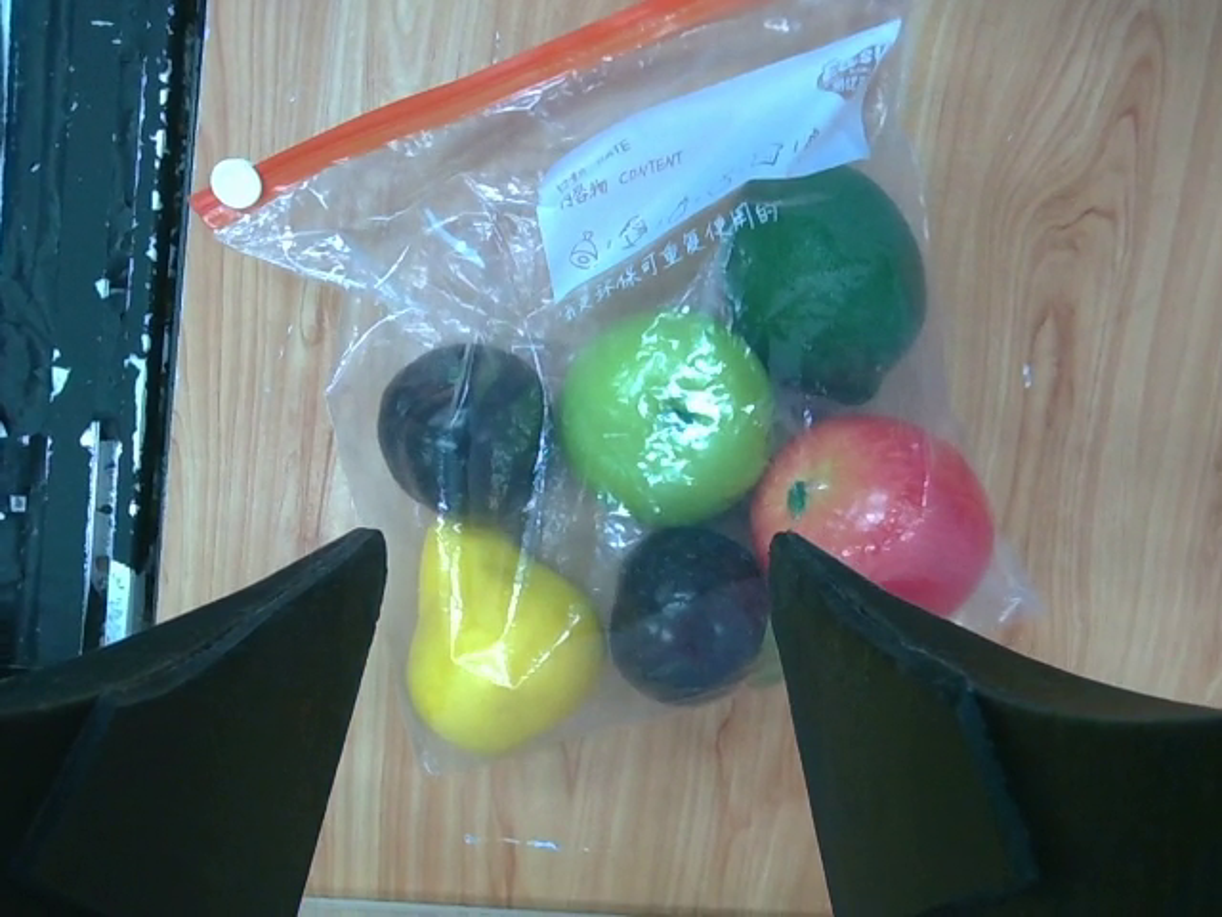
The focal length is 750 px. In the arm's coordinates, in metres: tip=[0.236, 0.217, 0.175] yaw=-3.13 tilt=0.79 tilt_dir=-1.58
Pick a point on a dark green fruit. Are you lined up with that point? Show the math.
Dark green fruit: at (464, 411)
Where the gripper would land, going straight down: (580, 486)
Offset right in the image ≈ -0.039 m
Offset up in the image ≈ 0.025 m
Image right, in the arm's axes = (cos(yaw), sin(yaw)) = (cos(-3.13), sin(-3.13)) = (-1.000, -0.012)
Image up, in the arm's axes = (-sin(yaw), cos(yaw)) = (0.012, -1.000)
Move = offset right × image right + offset up × image up = -0.039 × (-1.000, -0.012) + 0.025 × (0.012, -1.000) = (0.039, -0.025) m
New position = tip + move = (0.236, 0.217) + (0.039, -0.025) = (0.275, 0.192) m
Distance to move = √(0.039² + (-0.025)²) = 0.046 m
Lined up (within 0.02 m)? 0.046 ≥ 0.02, so no
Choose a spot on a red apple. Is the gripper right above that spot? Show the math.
Red apple: at (871, 488)
Where the gripper would land, going straight down: (580, 486)
Offset right in the image ≈ 0.093 m
Offset up in the image ≈ 0.002 m
Image right, in the arm's axes = (cos(yaw), sin(yaw)) = (cos(-3.13), sin(-3.13)) = (-1.000, -0.012)
Image up, in the arm's axes = (-sin(yaw), cos(yaw)) = (0.012, -1.000)
Move = offset right × image right + offset up × image up = 0.093 × (-1.000, -0.012) + 0.002 × (0.012, -1.000) = (-0.093, -0.003) m
New position = tip + move = (0.236, 0.217) + (-0.093, -0.003) = (0.143, 0.214) m
Distance to move = √((-0.093)² + (-0.003)²) = 0.093 m
Lined up (within 0.02 m)? 0.093 ≥ 0.02, so no
